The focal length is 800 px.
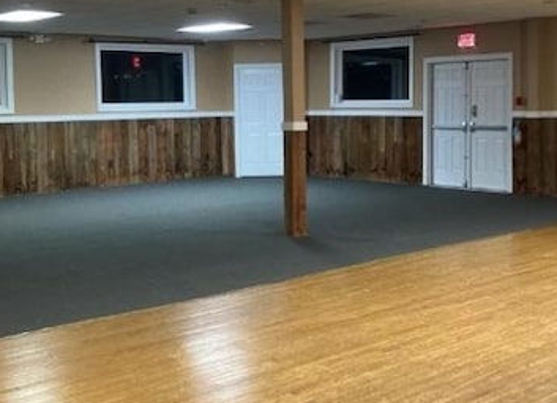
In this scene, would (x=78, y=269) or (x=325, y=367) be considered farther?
(x=78, y=269)

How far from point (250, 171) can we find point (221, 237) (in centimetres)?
634

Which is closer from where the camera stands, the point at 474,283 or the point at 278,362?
the point at 278,362

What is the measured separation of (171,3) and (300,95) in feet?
6.44

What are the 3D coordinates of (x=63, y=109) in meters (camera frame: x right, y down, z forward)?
(-3.30, -1.42, 12.52)

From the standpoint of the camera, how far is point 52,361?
4310mm

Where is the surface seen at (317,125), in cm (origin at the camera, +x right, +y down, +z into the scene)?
(69, -133, 1403)

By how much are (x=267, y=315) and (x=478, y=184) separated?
723cm

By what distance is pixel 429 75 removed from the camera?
12198 mm

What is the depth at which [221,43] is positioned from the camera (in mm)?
14047

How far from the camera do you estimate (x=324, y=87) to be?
545 inches

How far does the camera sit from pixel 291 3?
7937 mm

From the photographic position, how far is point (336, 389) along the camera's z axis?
378cm

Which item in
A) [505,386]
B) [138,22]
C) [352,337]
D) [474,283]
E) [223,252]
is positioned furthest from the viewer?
[138,22]

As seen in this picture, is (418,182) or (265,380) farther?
(418,182)

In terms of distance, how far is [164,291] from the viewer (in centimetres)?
578

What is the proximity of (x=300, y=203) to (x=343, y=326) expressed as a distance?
3205 millimetres

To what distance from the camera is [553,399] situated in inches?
141

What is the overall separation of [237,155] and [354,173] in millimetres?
2136

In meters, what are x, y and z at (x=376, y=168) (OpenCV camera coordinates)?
(1.61, -0.55, 13.13)

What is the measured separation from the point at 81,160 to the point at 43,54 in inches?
67.5

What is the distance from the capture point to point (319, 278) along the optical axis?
240 inches

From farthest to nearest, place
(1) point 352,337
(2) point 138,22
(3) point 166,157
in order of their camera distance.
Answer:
(3) point 166,157, (2) point 138,22, (1) point 352,337
